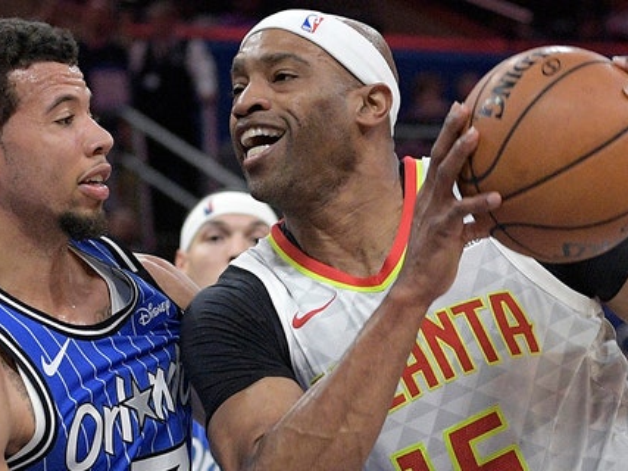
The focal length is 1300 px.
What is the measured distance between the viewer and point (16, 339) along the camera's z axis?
3.04 metres

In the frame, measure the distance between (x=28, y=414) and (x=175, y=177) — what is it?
6041 millimetres

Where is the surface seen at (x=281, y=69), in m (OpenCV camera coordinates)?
(-0.08, -0.42, 3.32)

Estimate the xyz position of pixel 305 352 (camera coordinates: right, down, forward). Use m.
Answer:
(-0.02, 0.28, 3.13)

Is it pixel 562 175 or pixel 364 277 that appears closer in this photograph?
pixel 562 175

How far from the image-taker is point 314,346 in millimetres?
3132

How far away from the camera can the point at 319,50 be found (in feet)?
11.0

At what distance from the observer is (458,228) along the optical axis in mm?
2584

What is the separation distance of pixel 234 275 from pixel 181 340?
0.21 metres

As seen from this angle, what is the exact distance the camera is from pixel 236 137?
333 cm

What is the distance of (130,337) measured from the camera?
3262mm

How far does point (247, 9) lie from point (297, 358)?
9243 mm

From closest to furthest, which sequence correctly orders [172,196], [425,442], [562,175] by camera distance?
[562,175]
[425,442]
[172,196]

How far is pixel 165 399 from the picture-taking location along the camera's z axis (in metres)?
3.26

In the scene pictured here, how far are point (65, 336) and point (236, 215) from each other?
7.22ft

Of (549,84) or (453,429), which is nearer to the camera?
(549,84)

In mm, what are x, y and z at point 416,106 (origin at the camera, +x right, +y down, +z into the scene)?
(832, -1039, 10506)

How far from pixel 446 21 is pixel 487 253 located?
10.6 m

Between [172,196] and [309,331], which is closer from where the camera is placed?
[309,331]

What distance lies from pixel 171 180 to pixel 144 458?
5867 mm

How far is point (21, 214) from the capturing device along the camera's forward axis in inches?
127

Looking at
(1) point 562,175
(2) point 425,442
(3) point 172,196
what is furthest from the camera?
(3) point 172,196

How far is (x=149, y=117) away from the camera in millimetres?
8897
